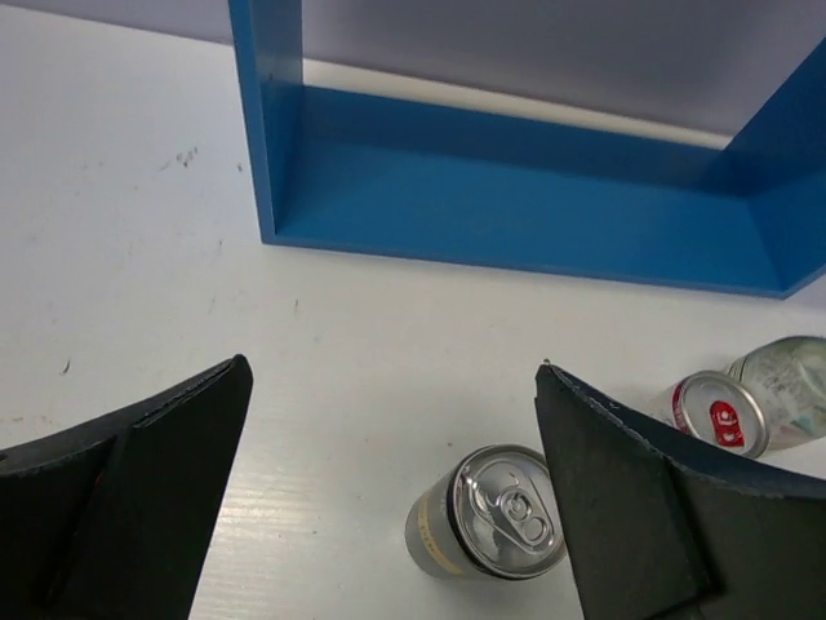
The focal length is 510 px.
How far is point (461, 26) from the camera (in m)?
0.522
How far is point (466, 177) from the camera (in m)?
0.495
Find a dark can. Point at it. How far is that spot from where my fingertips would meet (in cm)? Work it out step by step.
Where the fingertips would meet: pixel (391, 373), depth ≈ 14.9 cm
Dark can: pixel (485, 523), depth ≈ 21.1 cm
Forward = object depth - fingertip depth = 21.1 - 14.9 = 6.2 cm
Right of the fingertips ≈ 3.7 cm
Down from the fingertips ≈ 7.0 cm
Distance = √(forward² + right² + down²) = √(6.2² + 3.7² + 7.0²) = 10.1 cm
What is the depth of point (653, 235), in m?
0.500
